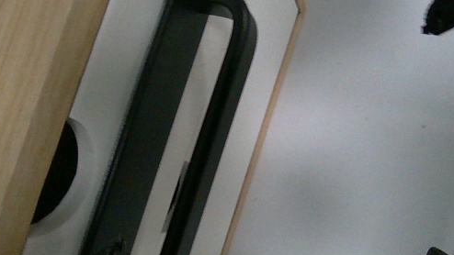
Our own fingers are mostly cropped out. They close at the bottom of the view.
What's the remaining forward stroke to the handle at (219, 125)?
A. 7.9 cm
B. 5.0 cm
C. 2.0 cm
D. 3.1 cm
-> B.
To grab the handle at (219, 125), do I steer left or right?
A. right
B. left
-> B.
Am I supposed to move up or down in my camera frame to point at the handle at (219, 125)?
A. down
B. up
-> B.
